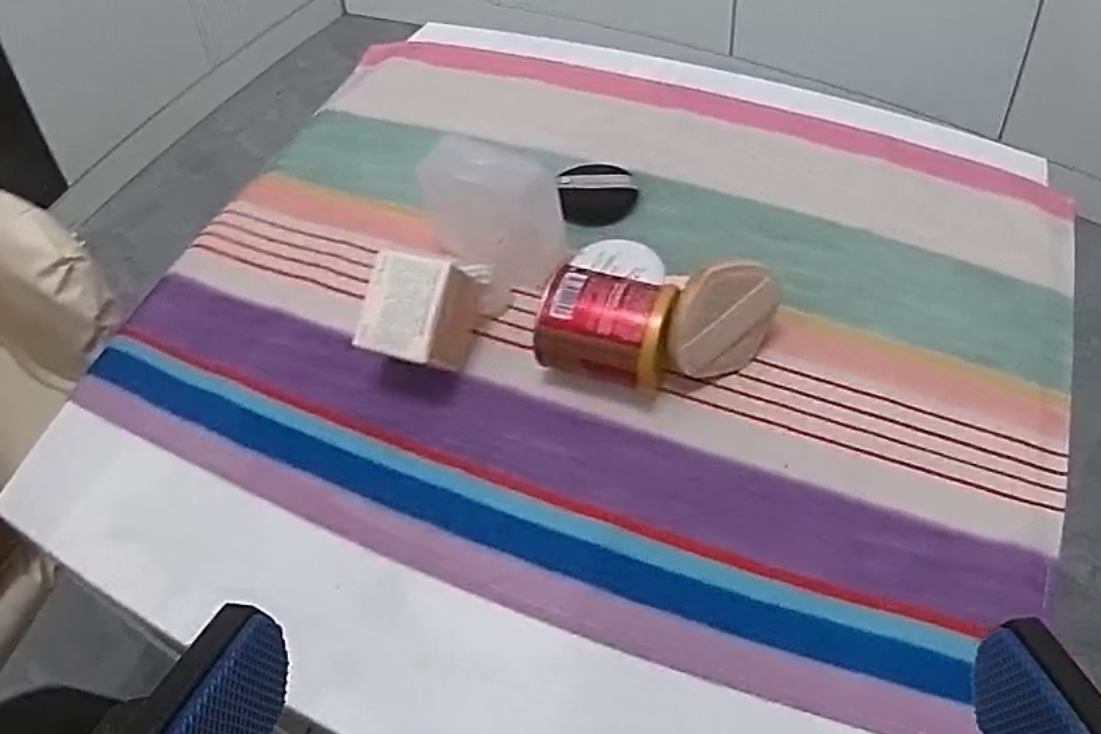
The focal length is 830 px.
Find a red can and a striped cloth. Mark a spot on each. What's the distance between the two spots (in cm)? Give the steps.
Red can: pixel (602, 324), depth ≈ 40.0 cm
Striped cloth: pixel (811, 530), depth ≈ 38.6 cm
Difference across the image ≈ 14.0 cm
Depth difference = 40.0 - 38.6 = 1.4 cm
Distance = √(difference across the image² + depth difference²) = √(14.0² + 1.4²) = 14.1 cm
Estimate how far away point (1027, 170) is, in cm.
55.9
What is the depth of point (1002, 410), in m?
0.426
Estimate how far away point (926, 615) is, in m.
0.356
